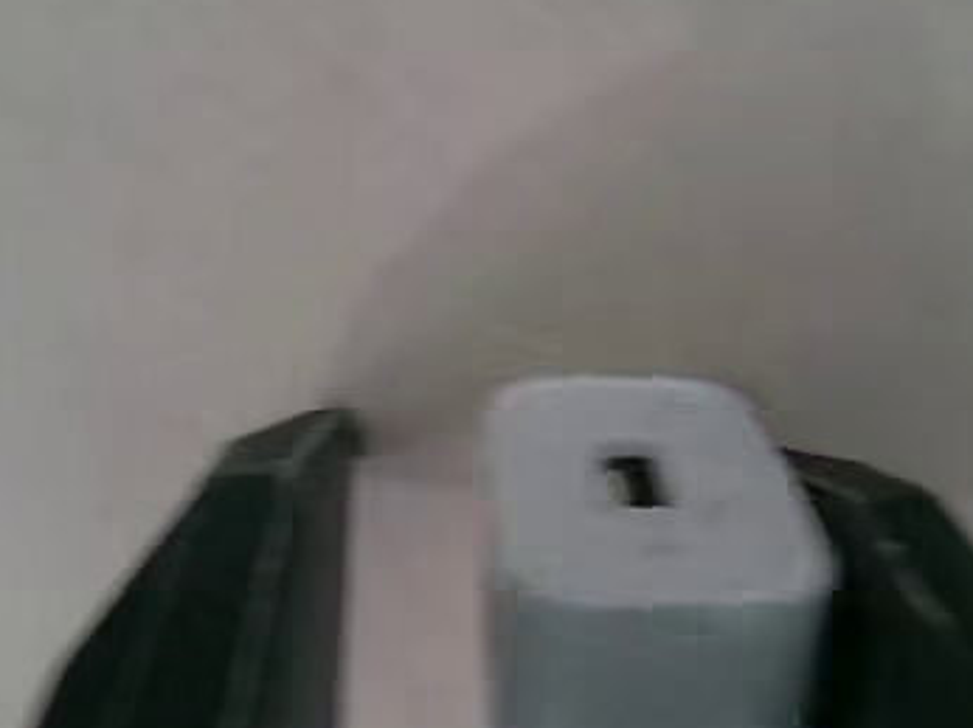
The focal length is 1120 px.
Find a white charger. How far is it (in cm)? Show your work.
Position in the image: (656, 594)
Opposite edges: (486, 688), (809, 691)
Size in pixels = sqrt((809 - 486)^2 + (691 - 688)^2) = 323 px
Physical size ≈ 2.3 cm
Distance = focal length * physical size / size in pixels = 1120 * 2.3 / 323 = 8.0 cm
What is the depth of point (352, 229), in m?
0.102
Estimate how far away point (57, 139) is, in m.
0.099
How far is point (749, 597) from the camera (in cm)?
7.5
